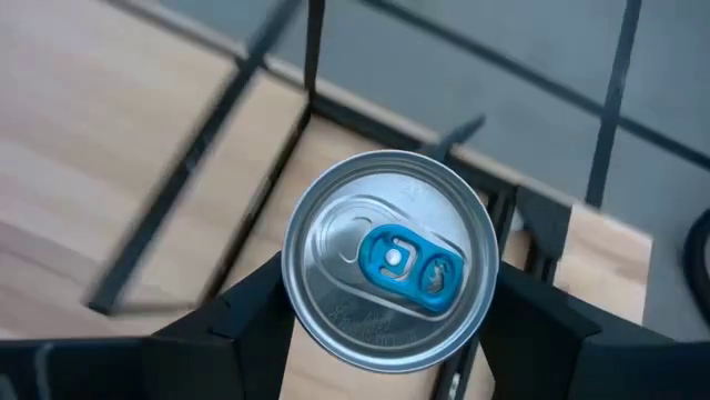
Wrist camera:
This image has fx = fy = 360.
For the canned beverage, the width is 52 mm.
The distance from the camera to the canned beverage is 88 mm.
